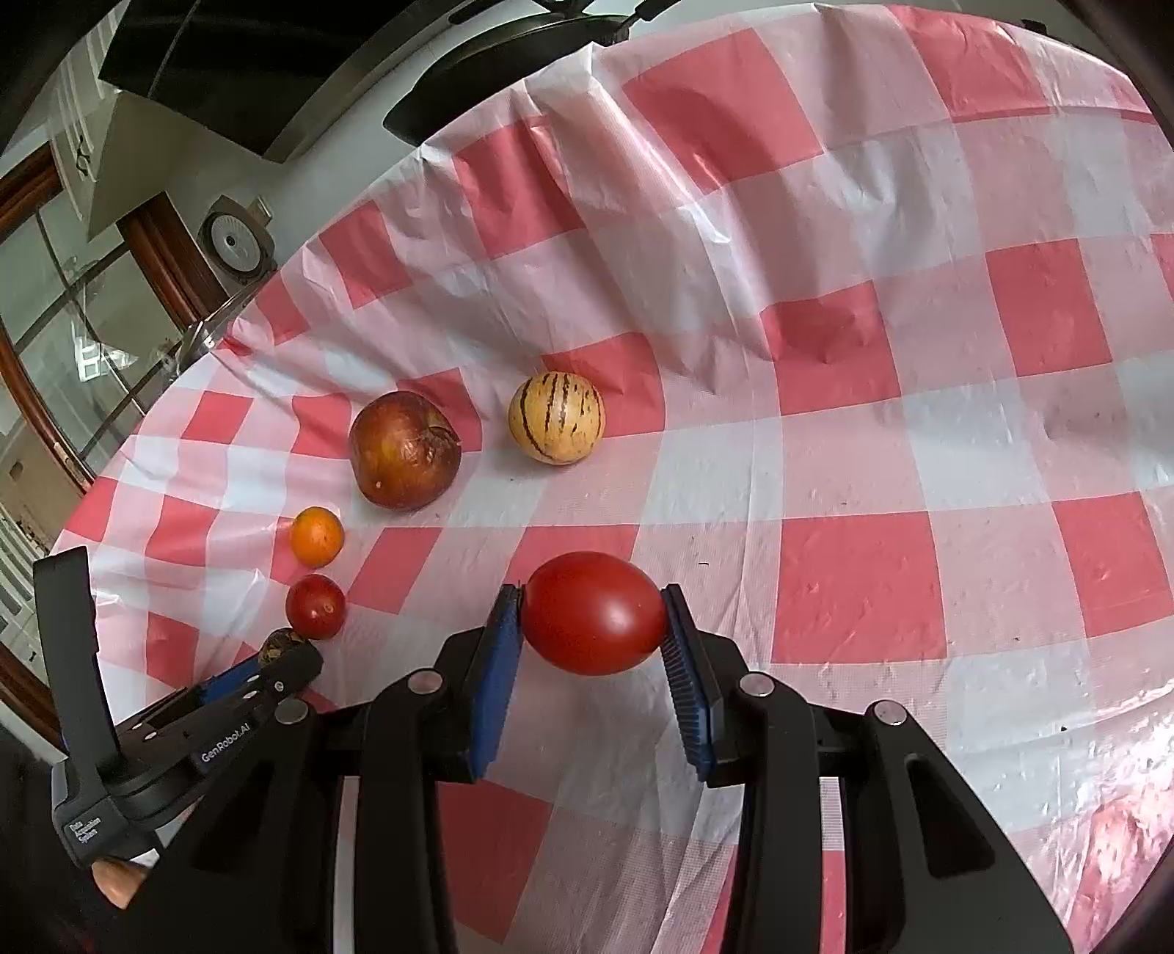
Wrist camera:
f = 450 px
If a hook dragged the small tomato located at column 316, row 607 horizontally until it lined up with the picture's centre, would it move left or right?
Right
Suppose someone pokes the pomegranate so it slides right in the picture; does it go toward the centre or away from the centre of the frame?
Toward the centre
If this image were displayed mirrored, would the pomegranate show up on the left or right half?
Right
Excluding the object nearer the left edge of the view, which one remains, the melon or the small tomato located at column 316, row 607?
The melon
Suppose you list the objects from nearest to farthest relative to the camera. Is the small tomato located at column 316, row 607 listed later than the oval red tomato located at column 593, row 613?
Yes
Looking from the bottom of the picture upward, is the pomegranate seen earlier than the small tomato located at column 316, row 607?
No
